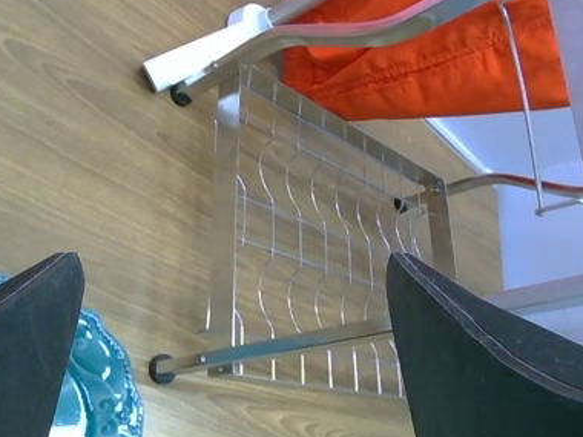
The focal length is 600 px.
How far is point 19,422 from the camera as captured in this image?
111 millimetres

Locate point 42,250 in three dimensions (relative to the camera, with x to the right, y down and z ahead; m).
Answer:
(-0.185, 0.024, 0.437)

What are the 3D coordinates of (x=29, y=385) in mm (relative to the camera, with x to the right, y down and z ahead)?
(-51, 33, 115)

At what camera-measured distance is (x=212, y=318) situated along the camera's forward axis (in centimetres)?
47.6

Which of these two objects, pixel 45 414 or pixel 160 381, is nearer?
pixel 45 414

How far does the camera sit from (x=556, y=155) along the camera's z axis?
1.046 m

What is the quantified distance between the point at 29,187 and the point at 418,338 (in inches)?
15.32

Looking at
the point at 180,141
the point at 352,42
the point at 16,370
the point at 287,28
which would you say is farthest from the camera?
the point at 180,141

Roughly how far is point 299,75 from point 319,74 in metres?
0.035

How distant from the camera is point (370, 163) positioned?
792 millimetres

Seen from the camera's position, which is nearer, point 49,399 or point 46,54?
point 49,399

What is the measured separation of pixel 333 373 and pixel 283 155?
24.1 centimetres

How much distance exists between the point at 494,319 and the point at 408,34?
33.5 centimetres

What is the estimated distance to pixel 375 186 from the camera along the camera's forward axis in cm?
79.5

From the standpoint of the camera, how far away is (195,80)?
0.553m

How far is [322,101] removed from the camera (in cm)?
65.0

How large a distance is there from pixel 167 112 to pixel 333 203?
24.3 centimetres

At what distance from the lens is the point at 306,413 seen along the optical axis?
1.968 feet

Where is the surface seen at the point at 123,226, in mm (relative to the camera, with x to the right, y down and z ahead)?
(-141, 6, 496)

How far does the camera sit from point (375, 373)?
0.693 m

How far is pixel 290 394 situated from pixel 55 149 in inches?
12.51

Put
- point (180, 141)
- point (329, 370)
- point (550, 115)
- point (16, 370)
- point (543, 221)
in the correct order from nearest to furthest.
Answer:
point (16, 370)
point (180, 141)
point (329, 370)
point (550, 115)
point (543, 221)

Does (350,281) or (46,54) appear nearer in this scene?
(46,54)
